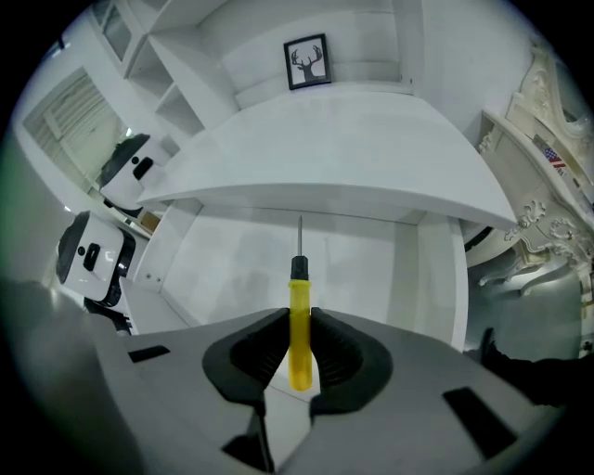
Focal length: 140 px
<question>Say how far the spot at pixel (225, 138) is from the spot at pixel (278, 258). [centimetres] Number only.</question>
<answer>33.4</answer>
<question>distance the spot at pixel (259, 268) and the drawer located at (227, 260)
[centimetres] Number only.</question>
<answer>8.3</answer>
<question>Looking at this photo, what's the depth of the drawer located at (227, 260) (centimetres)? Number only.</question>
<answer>27.5</answer>
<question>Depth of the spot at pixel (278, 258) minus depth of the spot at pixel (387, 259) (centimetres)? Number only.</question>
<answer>5.3</answer>
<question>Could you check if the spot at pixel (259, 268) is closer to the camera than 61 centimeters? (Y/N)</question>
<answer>Y</answer>
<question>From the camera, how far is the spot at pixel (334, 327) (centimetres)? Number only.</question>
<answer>7.8</answer>
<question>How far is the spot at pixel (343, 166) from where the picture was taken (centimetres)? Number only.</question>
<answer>11.8</answer>
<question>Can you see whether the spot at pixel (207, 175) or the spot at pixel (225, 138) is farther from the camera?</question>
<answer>spot at pixel (225, 138)</answer>
